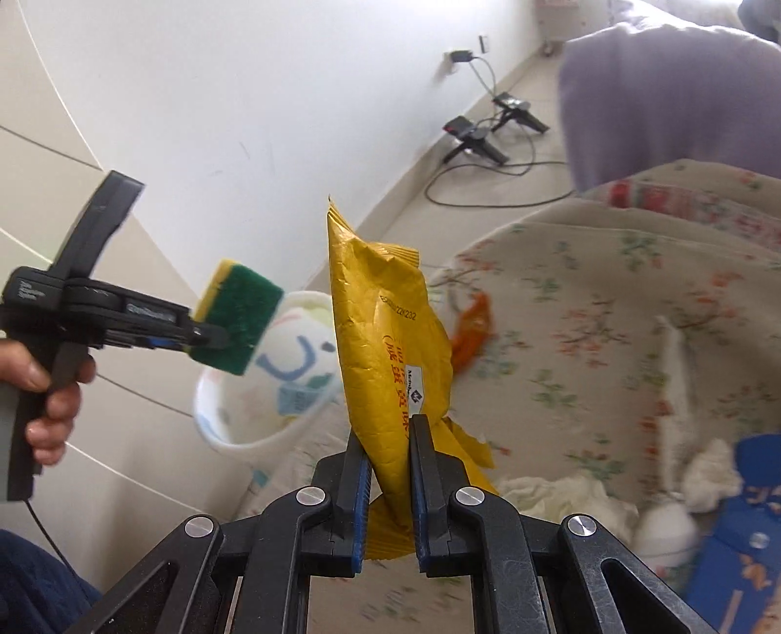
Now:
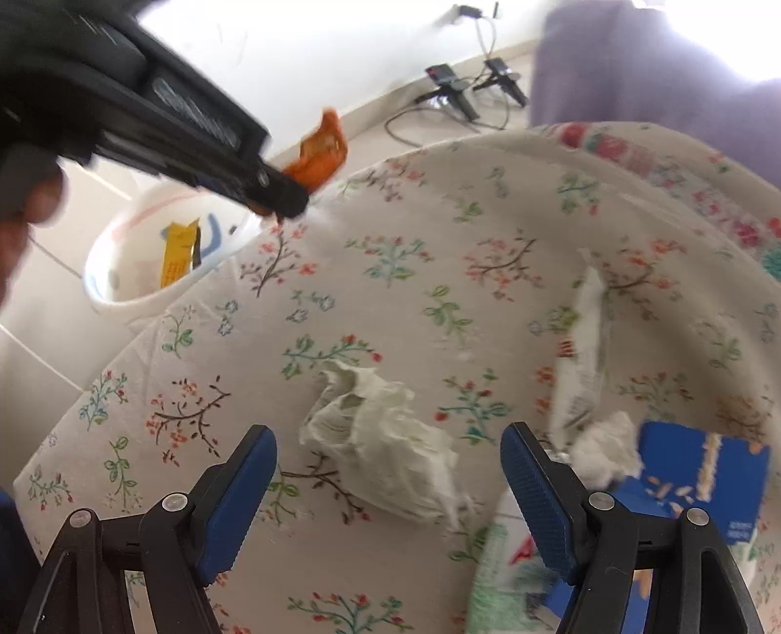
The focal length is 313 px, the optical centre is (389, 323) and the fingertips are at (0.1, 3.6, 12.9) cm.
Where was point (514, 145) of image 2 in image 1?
[571, 217]
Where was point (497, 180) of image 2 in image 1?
[565, 254]
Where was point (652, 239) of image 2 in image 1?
[712, 276]
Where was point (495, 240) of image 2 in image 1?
[577, 310]
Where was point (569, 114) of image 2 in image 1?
[608, 167]
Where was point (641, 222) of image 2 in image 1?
[699, 262]
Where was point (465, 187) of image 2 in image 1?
[537, 265]
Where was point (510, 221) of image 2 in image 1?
[586, 289]
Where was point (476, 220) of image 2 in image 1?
[556, 296]
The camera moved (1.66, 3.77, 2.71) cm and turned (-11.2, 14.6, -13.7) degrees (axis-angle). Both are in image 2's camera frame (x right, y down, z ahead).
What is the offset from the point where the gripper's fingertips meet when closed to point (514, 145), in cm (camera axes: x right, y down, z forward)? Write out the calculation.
Match in image 1: (571, 217)
Lens distortion: too large to triangulate
Depth ≈ 19.3 cm
Right of the camera ≈ 9.4 cm
Down from the camera ≈ -13.4 cm
From the fingertips = (right, down, depth) − fingertips = (9.4, -13.4, 19.3) − (0.1, 3.6, 12.9) = (9.3, -17.0, 6.4) cm
If I closed now, would that point be between the fingertips? no
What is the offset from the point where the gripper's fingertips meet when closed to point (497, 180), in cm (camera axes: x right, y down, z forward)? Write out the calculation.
Match in image 1: (565, 254)
Lens distortion: too large to triangulate
Depth ≈ 21.1 cm
Right of the camera ≈ 8.2 cm
Down from the camera ≈ -11.0 cm
From the fingertips = (right, down, depth) − fingertips = (8.2, -11.0, 21.1) − (0.1, 3.6, 12.9) = (8.1, -14.6, 8.2) cm
If I closed now, would that point be between the fingertips? no
